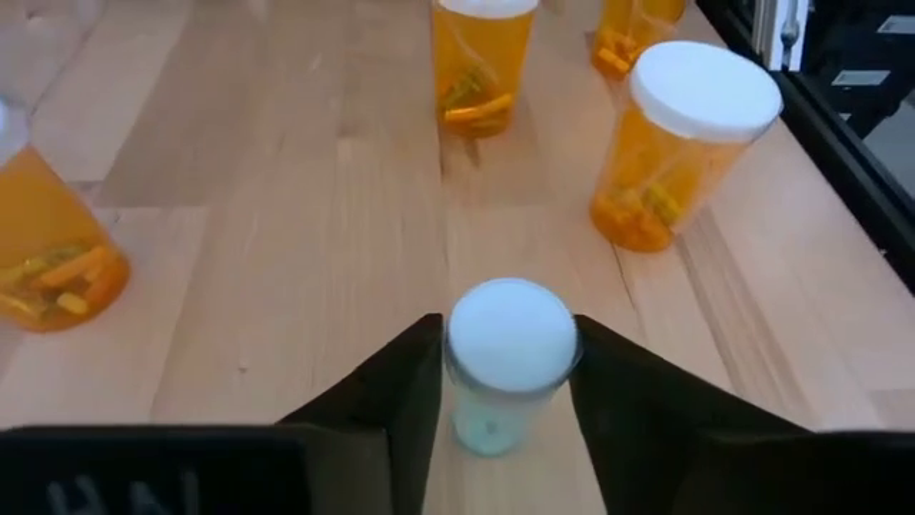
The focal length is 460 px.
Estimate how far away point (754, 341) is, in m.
0.166
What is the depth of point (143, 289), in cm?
16.2
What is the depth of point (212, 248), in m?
0.174
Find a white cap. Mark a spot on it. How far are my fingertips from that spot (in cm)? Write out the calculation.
Where the fingertips would meet: at (504, 343), depth ≈ 11.0 cm
White cap: at (706, 95), depth ≈ 14.6 cm
Forward = object depth - fingertip depth = 14.6 - 11.0 = 3.6 cm
Right of the fingertips ≈ 6.8 cm
Down from the fingertips ≈ -7.2 cm
Straight-line distance = sqrt(forward^2 + right^2 + down^2) = sqrt(3.6^2 + 6.8^2 + (-7.2)^2) = 10.5 cm
